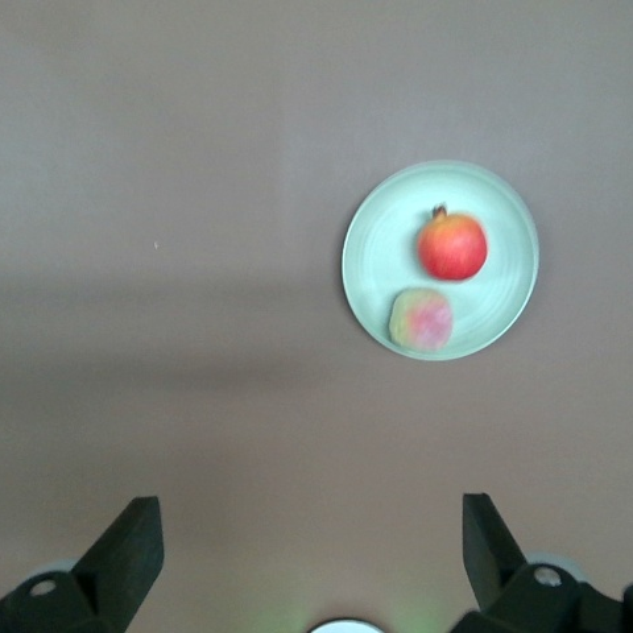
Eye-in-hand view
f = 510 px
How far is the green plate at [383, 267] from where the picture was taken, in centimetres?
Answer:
about 61.0 cm
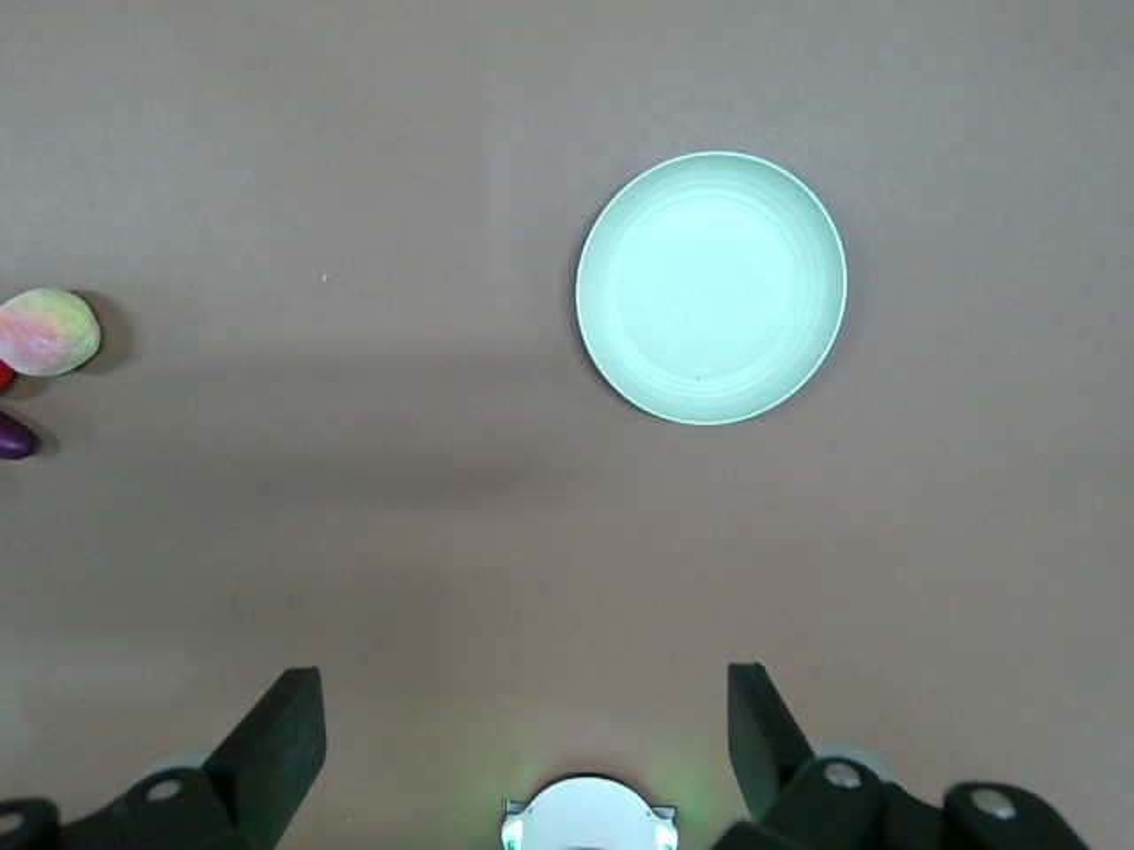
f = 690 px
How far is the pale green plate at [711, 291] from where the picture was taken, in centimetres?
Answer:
about 58.9 cm
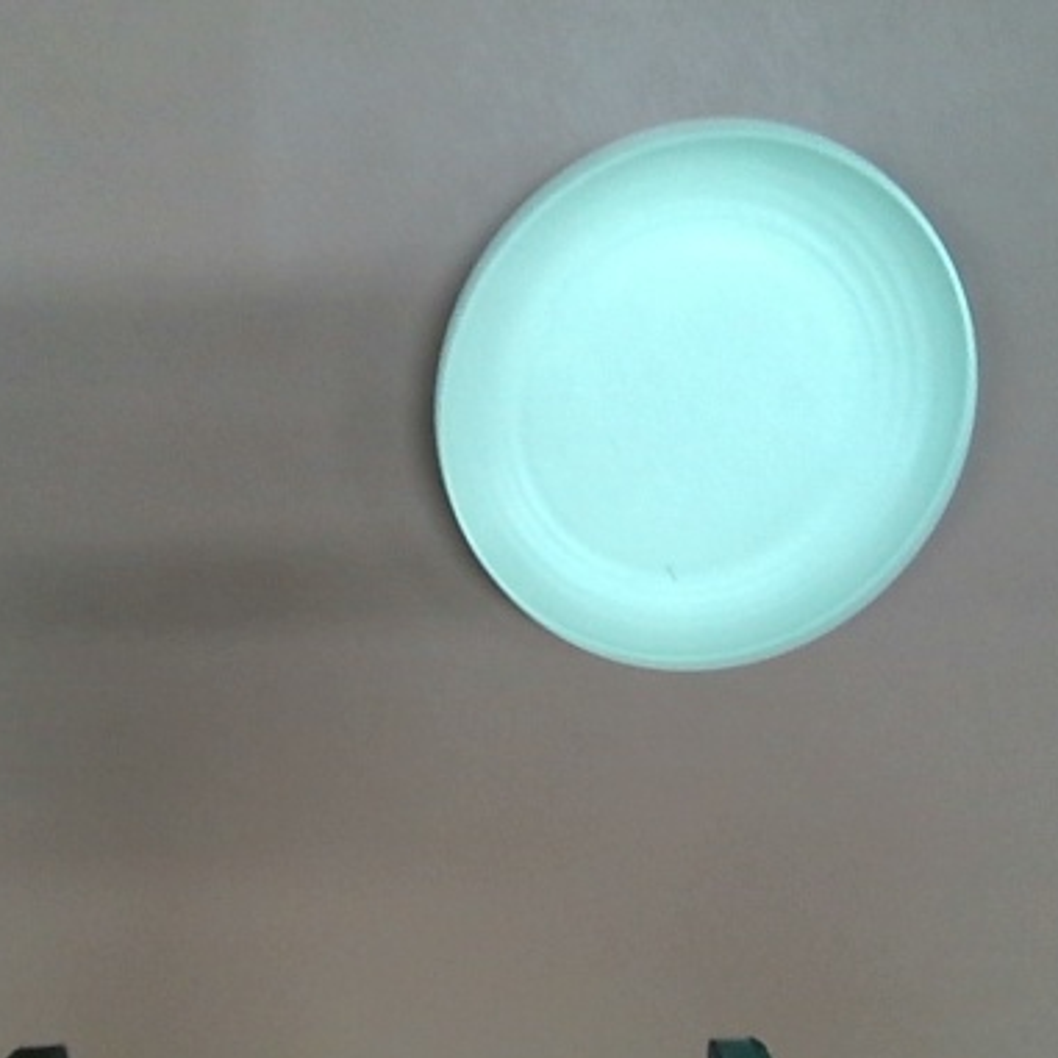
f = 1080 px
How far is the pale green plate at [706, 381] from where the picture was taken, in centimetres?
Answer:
about 46.0 cm
